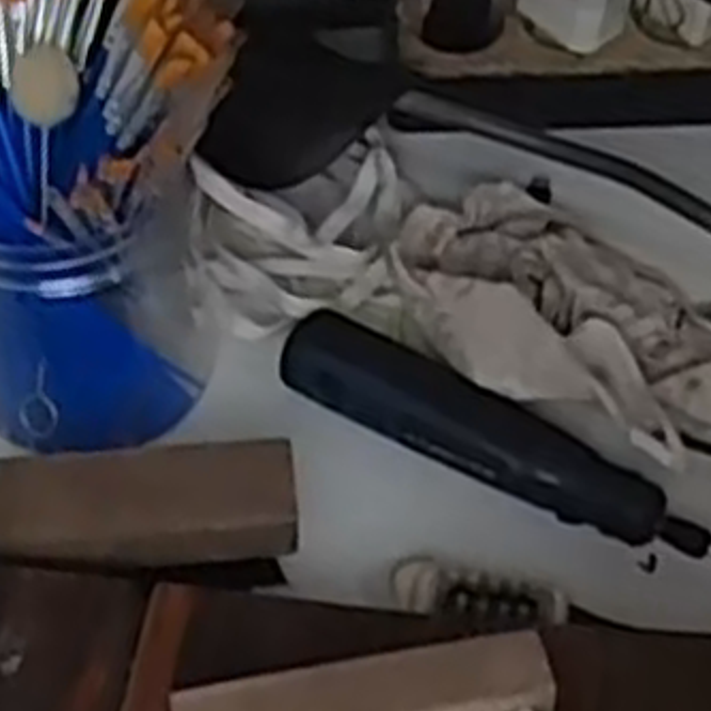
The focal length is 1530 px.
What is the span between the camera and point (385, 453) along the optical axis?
52.0 centimetres

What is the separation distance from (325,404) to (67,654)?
0.140 m

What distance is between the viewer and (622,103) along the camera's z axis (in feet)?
2.047

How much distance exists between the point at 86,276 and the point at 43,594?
98 millimetres

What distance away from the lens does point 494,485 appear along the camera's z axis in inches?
20.04

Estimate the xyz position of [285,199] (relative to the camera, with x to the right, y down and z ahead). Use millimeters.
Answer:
(-27, -60, 593)

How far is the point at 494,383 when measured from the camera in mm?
512

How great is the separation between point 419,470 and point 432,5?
0.679 ft

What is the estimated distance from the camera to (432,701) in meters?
0.385

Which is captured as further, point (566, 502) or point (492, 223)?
point (492, 223)

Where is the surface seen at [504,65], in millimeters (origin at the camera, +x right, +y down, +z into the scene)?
(59, -114, 606)

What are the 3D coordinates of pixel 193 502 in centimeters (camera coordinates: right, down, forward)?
(-4.9, 4.5, 46.3)

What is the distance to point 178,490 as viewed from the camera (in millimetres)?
468

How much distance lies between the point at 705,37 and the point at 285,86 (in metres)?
0.165

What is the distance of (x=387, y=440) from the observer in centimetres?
51.9

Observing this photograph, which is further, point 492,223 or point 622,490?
point 492,223

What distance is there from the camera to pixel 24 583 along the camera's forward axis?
44.0 cm

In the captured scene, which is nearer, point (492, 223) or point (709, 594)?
point (709, 594)

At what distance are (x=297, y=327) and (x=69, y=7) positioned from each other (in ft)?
0.439

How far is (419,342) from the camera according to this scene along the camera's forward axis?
0.550 metres

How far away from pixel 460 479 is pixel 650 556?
6.5 cm
